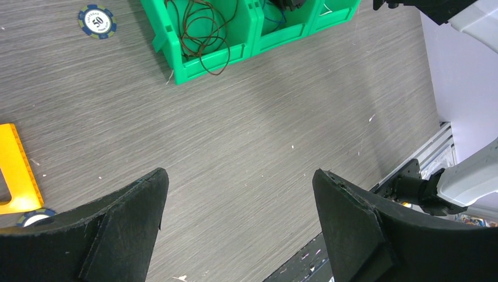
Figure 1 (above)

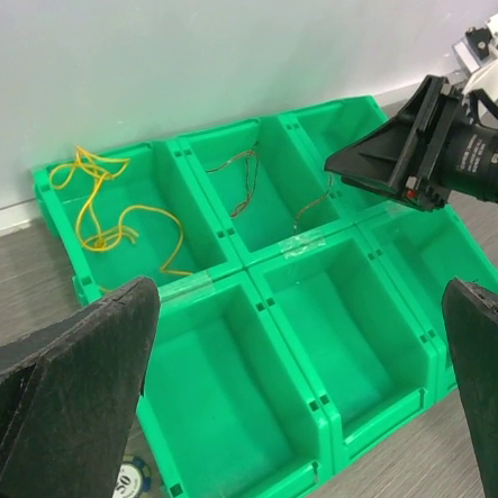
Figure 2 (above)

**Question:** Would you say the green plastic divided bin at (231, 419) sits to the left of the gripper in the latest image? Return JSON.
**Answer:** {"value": true}

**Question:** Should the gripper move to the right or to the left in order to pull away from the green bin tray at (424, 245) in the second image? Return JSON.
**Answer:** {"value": "left"}

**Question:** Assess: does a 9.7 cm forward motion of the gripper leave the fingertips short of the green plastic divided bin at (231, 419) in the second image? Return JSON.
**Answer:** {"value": false}

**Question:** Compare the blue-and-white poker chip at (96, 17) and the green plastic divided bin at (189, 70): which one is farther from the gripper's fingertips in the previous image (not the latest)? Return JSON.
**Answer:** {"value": "blue-and-white poker chip"}

